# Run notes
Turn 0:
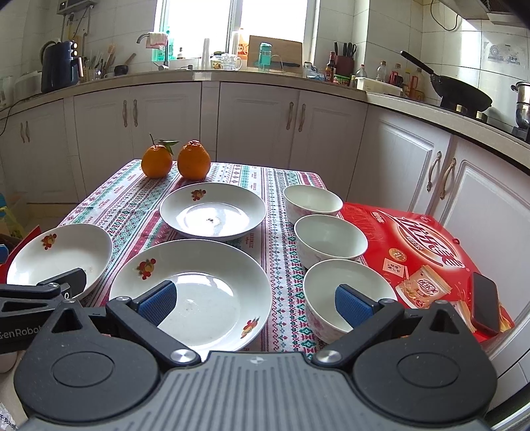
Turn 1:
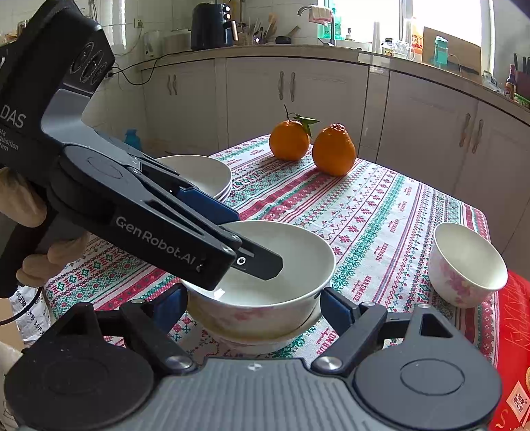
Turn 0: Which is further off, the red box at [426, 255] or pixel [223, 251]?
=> the red box at [426, 255]
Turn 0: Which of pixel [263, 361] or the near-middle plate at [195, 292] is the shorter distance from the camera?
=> pixel [263, 361]
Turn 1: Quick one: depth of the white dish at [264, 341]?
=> approx. 127 mm
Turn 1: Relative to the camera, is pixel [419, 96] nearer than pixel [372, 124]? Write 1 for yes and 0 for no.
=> 1
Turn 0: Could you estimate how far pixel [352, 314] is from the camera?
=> approx. 106 mm
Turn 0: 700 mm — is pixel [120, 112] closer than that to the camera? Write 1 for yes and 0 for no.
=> 0
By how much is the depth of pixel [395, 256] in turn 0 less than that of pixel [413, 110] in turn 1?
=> 412 mm
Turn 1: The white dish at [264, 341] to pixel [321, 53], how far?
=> approx. 1098 mm
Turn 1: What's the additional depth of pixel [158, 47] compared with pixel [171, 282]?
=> approx. 1202 mm
